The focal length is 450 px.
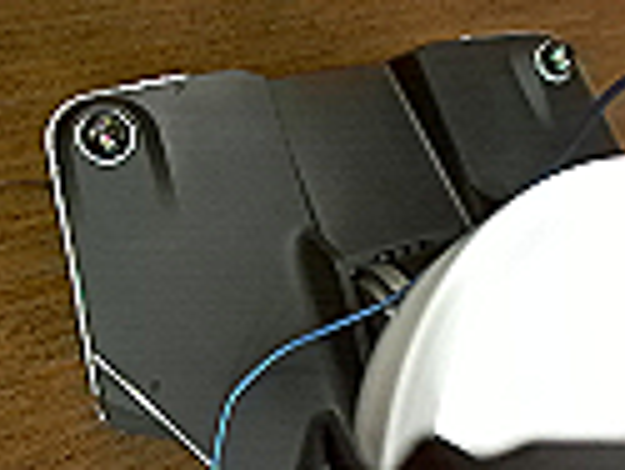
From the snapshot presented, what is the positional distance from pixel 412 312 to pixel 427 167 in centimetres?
42.1

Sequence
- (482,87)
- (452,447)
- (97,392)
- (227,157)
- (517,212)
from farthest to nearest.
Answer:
(482,87) > (227,157) > (97,392) > (517,212) > (452,447)

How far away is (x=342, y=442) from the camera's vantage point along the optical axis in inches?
4.08

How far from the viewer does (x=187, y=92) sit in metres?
0.46

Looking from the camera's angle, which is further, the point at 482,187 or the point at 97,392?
the point at 482,187

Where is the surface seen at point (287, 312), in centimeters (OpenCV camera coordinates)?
(-2.3, 7.0, 41.1)

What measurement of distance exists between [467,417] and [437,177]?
0.42 metres

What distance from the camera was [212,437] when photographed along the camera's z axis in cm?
36.6

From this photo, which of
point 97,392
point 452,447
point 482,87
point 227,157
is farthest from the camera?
point 482,87

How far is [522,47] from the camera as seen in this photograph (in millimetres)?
587

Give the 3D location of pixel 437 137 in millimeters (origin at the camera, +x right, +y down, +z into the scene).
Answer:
(145, -114, 541)

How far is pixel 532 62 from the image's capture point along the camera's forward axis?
582mm

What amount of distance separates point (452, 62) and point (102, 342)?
0.49 meters

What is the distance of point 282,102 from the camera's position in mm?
534

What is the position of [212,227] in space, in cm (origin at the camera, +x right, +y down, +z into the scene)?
(-9.5, -0.7, 42.3)

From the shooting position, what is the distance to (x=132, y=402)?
36.4cm

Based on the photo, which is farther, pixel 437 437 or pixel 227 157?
pixel 227 157

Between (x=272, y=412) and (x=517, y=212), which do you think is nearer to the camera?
(x=517, y=212)

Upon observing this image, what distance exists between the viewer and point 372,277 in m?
0.38

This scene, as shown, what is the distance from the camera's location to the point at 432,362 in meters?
0.14

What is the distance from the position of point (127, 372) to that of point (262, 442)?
4.97 inches

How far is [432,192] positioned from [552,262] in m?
0.38

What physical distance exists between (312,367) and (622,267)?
27.9 cm
